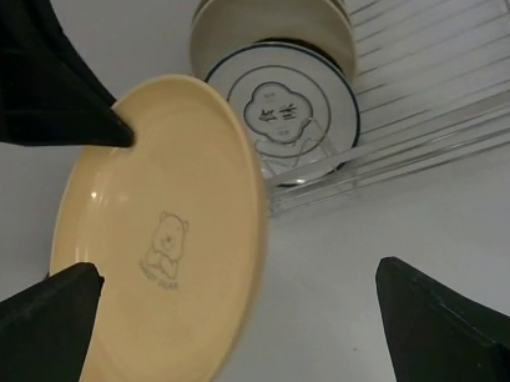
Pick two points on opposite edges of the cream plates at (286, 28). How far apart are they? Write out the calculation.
Physical size ≈ 17.7 cm
Opposite edges: (192, 28), (351, 29)
Apparent size = √((351 - 192)² + (29 - 28)²) = 159 px
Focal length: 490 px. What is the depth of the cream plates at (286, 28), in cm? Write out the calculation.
Distance = focal length · physical size / apparent size = 490 · 17.7 / 159 = 54.5 cm
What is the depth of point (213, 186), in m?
0.28
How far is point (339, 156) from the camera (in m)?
0.51
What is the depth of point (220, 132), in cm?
27.4
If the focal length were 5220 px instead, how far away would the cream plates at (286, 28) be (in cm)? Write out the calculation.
Distance = focal length · physical size / apparent size = 5220 · 17.7 / 159 = 581.1 cm
